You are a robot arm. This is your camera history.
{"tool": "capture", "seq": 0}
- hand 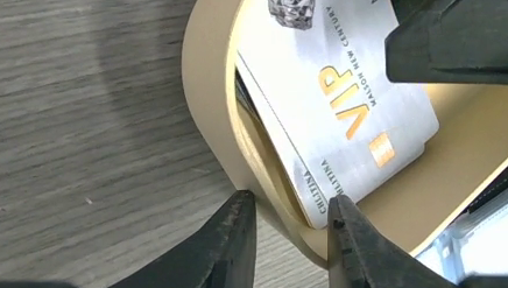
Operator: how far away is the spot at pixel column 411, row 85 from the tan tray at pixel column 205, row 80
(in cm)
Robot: roughly 8.1cm
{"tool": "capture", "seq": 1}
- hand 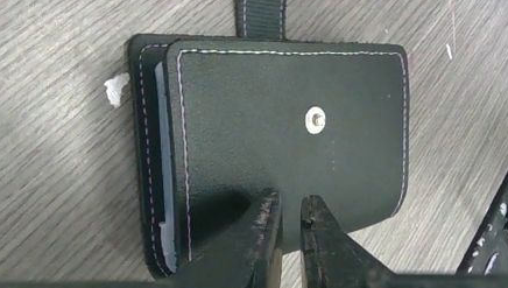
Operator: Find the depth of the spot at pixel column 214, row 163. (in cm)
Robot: Depth: 14.5cm.
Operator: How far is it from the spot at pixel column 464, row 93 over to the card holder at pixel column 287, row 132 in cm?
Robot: I get 15.7cm.
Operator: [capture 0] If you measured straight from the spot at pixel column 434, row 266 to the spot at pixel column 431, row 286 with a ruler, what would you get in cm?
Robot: About 15.6cm apart.
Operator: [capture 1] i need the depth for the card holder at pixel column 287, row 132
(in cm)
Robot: It's roughly 15.9cm from the lens.
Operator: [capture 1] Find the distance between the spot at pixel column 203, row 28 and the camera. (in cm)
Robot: Around 17.1cm.
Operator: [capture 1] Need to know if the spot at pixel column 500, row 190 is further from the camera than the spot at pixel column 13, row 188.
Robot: yes
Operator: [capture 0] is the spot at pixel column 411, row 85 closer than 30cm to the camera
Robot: yes
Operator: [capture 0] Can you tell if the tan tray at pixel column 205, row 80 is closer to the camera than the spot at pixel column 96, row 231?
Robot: yes
